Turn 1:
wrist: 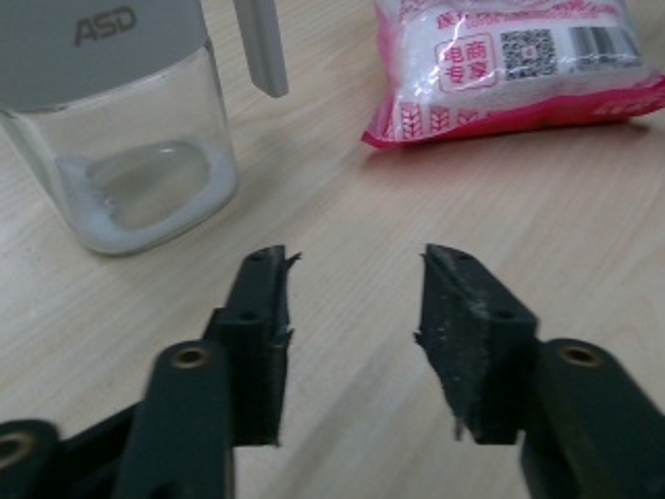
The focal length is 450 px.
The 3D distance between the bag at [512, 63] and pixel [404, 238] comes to 91 mm.
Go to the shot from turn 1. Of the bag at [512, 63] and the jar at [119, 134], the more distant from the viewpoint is the bag.
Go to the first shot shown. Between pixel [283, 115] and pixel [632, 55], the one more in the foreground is pixel [632, 55].
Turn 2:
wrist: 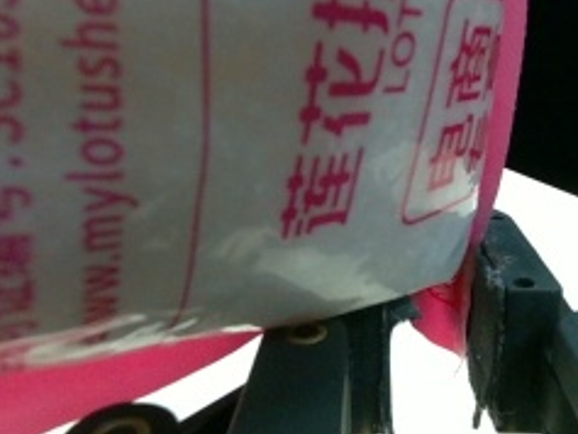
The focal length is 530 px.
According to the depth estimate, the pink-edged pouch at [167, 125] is 52 mm from the camera.
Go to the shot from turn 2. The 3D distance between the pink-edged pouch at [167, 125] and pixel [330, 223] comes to 24 mm.
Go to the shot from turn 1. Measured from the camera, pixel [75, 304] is 161 mm away.
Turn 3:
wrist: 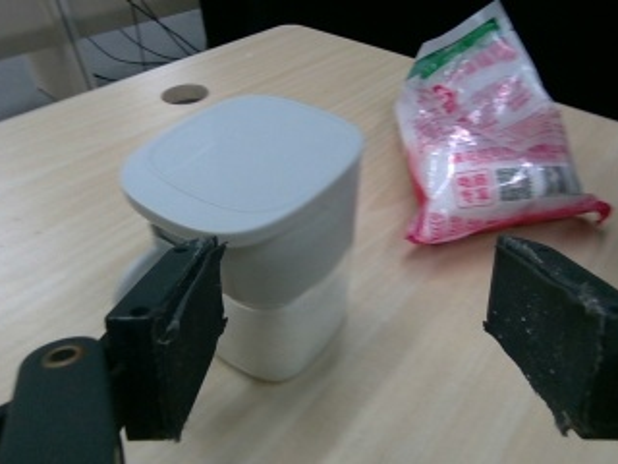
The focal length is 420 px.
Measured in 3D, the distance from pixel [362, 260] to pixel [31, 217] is 347 mm.
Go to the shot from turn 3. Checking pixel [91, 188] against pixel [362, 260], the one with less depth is pixel [362, 260].
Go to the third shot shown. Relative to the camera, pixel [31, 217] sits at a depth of 427 mm.
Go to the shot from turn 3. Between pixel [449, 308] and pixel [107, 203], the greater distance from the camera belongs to pixel [107, 203].
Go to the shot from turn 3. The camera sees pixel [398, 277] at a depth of 267 mm.
